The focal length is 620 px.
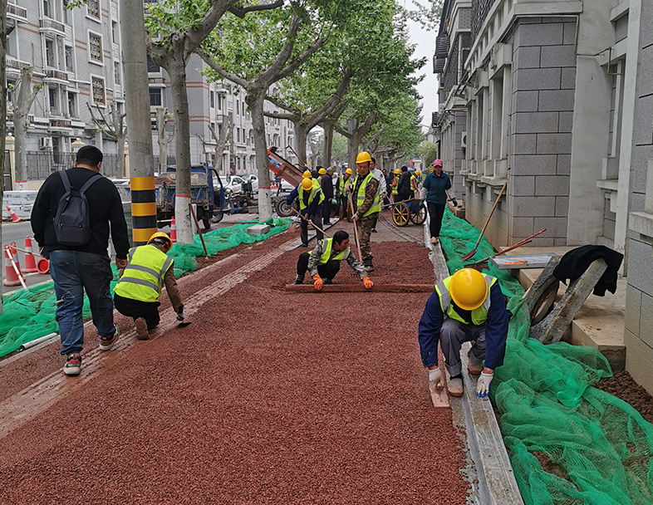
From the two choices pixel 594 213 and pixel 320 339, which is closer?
pixel 320 339

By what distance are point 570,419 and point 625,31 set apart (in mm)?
6631

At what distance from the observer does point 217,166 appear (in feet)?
138

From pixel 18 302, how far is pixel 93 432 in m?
4.52

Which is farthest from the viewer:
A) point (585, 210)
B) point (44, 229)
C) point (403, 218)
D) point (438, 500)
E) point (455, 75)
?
point (455, 75)

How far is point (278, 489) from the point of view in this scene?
3336 millimetres

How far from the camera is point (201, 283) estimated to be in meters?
9.15

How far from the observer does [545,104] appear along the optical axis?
977cm

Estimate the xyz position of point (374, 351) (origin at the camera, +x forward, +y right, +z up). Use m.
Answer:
(5.66, 0.43, -0.90)

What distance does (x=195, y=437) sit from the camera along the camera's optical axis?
156 inches

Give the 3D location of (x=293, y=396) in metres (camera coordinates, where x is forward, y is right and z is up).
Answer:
(4.60, -0.24, -1.06)

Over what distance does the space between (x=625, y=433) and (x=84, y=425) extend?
352 centimetres

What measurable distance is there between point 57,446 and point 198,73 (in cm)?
5675

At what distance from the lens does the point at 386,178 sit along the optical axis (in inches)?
1014

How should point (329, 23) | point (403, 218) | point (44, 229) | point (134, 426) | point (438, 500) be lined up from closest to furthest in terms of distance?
point (438, 500) → point (134, 426) → point (44, 229) → point (403, 218) → point (329, 23)

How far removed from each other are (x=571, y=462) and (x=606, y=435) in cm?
61

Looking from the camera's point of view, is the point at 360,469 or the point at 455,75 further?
the point at 455,75

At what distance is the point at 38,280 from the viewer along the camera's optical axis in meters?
10.8

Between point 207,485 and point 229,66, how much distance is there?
2195 cm

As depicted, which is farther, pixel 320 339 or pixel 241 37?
pixel 241 37

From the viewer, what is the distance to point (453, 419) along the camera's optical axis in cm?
418

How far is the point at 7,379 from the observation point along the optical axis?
17.4 feet

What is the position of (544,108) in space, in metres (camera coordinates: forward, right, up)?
(9.78, 3.42, 2.26)
